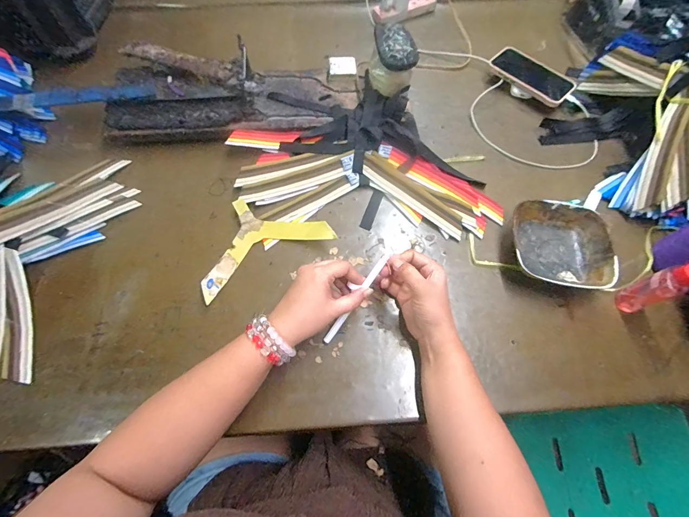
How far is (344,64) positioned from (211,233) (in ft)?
1.269

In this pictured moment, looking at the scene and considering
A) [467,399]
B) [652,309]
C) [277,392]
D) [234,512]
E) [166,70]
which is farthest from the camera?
[166,70]

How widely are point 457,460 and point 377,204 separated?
34.5cm

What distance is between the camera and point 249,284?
1.459ft

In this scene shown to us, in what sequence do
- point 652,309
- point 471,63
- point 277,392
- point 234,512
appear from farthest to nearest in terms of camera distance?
point 471,63
point 652,309
point 277,392
point 234,512

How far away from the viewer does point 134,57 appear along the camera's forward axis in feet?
1.937

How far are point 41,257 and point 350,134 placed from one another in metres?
0.489

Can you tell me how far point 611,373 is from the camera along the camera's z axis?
0.396m

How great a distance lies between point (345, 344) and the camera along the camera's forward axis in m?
0.408

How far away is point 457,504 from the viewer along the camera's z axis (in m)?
0.305

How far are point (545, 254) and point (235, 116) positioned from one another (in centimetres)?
52.7

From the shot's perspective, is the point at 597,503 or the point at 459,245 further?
the point at 597,503

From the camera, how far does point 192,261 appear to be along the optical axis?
18.07 inches

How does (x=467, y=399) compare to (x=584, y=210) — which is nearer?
(x=467, y=399)

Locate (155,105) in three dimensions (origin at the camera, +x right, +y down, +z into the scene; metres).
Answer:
(-0.313, -0.253, 0.532)

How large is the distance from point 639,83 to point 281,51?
25.84 inches

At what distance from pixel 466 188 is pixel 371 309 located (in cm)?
24.8

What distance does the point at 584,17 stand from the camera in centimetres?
65.3

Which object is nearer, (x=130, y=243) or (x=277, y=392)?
(x=277, y=392)

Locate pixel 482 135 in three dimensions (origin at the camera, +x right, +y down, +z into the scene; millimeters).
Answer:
(244, -218, 569)

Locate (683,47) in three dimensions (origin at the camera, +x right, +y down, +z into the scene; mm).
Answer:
(511, -319, 485)

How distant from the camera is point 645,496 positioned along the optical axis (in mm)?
599

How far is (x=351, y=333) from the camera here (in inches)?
16.29
